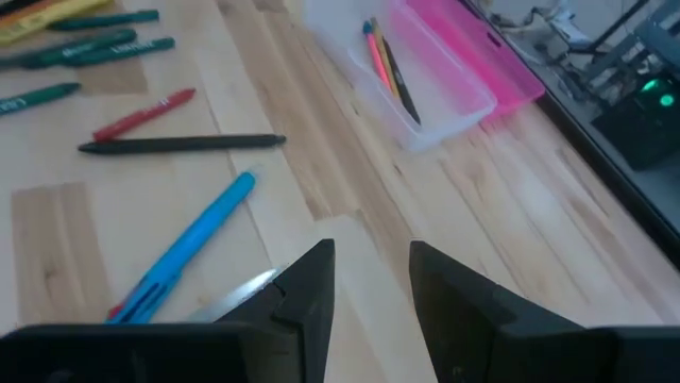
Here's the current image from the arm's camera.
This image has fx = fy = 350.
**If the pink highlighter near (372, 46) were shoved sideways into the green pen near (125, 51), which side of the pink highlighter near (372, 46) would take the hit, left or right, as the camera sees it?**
Left.

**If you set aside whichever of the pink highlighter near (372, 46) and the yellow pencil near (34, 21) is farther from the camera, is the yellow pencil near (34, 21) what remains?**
Yes.

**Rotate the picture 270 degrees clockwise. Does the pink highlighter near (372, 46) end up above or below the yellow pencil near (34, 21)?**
Above.

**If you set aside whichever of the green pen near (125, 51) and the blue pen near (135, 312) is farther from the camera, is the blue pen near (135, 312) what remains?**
Yes.

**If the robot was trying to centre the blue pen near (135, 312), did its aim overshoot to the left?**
No.

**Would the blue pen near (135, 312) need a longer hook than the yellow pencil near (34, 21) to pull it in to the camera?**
No.

